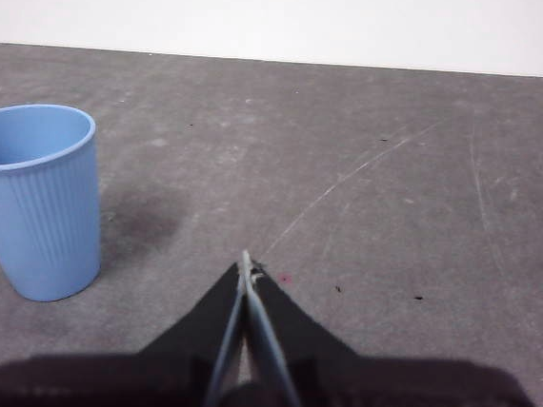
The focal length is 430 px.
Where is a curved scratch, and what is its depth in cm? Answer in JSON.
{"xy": [364, 165], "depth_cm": 43.2}
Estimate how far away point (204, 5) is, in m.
0.694
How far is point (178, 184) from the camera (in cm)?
40.0
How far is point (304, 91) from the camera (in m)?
0.608
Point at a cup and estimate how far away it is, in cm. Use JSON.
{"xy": [24, 203], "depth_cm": 22.1}
